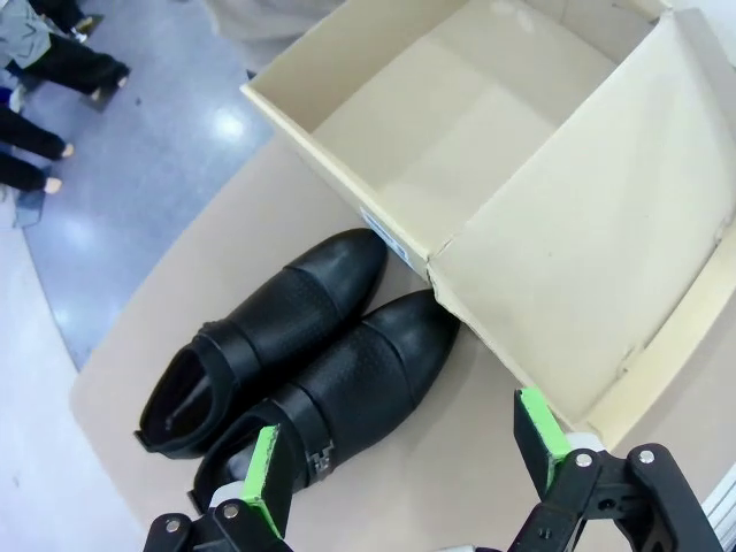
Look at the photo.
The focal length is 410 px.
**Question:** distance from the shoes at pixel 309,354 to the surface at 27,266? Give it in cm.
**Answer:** 222.2 centimetres

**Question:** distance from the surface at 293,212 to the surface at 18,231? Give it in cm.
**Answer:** 230.8 centimetres

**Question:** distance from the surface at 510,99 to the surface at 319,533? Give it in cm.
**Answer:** 47.5 centimetres

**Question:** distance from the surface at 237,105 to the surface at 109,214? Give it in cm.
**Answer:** 74.0 centimetres

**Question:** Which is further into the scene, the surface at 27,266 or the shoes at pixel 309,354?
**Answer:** the surface at 27,266

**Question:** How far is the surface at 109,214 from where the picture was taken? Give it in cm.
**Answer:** 154.3 centimetres

